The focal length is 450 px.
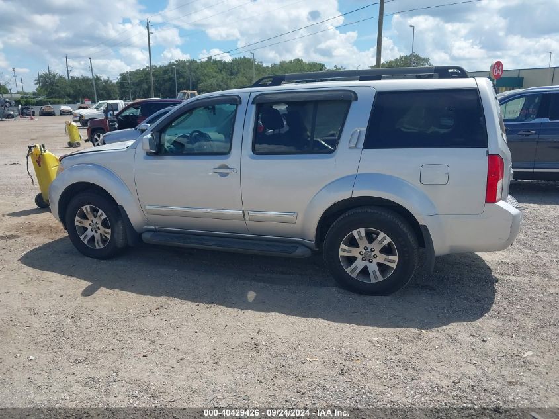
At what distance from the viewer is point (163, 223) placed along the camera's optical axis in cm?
513

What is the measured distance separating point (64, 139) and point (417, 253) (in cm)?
2423

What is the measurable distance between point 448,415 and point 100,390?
220 cm

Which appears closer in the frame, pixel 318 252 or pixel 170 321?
pixel 170 321

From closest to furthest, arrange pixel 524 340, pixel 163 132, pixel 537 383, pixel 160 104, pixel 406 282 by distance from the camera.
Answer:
pixel 537 383 → pixel 524 340 → pixel 406 282 → pixel 163 132 → pixel 160 104

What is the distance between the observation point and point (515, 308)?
4051 mm

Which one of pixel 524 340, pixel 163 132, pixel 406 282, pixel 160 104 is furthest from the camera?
pixel 160 104

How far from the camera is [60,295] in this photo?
177 inches

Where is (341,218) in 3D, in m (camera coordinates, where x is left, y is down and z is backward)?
(-0.58, 0.08, -4.26)

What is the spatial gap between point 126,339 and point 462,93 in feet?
11.5

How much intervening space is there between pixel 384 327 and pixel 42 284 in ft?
11.5

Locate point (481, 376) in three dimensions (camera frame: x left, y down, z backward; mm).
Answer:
(-1361, 1129, -3066)

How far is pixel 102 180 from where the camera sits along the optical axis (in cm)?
516

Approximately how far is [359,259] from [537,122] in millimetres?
5961

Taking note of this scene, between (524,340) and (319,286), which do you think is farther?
(319,286)

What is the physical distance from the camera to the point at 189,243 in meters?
4.89

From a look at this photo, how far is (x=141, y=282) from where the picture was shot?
4.79 meters

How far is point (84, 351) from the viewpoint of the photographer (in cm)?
346

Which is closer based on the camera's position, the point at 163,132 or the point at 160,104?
the point at 163,132

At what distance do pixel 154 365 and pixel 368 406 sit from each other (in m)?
1.52

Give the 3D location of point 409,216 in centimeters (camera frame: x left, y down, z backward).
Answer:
(-120, 7, -419)

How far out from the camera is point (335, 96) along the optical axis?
169 inches

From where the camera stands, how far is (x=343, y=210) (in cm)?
445
